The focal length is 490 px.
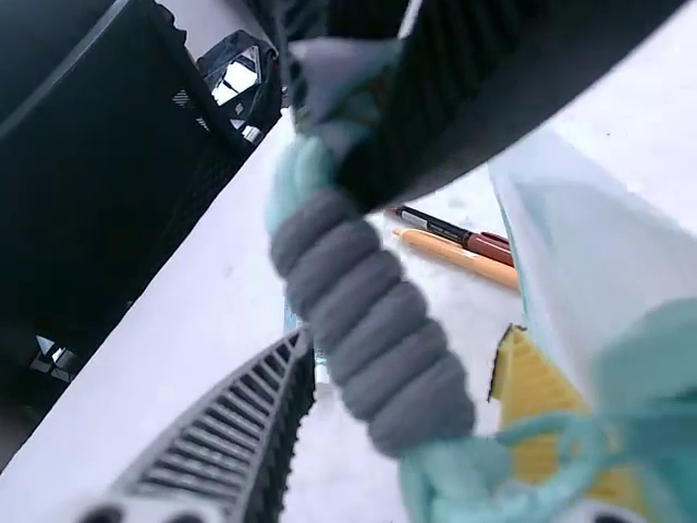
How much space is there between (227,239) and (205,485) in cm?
43.1

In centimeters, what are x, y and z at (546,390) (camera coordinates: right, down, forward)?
(4.4, 2.9, 11.0)

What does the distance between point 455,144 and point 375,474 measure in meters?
0.252

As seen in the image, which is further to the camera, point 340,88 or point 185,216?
point 185,216

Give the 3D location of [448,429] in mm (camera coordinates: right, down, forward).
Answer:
(17, 29, 86)

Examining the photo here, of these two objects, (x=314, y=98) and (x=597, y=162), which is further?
(x=597, y=162)

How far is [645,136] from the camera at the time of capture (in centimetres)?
32.0

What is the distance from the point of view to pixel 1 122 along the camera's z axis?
479 mm

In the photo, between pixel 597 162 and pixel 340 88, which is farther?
pixel 597 162

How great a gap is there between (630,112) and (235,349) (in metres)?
0.338

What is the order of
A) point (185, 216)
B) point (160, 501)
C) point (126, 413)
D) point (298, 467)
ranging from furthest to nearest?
point (185, 216) > point (126, 413) > point (298, 467) > point (160, 501)

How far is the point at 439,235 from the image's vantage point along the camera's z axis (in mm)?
351

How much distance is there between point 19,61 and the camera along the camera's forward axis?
52.1cm

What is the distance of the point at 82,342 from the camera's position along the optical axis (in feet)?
2.108

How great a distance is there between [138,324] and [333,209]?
0.449 meters

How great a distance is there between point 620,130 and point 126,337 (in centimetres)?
45.6

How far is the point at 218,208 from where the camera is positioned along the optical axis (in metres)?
0.540

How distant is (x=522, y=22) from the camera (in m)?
0.051

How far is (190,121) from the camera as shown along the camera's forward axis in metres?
0.673

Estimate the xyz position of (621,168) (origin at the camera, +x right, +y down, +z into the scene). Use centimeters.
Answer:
(17.5, -6.0, 31.6)

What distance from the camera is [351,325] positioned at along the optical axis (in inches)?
3.43

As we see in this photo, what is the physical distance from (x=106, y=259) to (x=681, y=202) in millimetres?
606

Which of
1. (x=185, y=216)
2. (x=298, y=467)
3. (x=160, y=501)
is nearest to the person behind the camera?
(x=160, y=501)
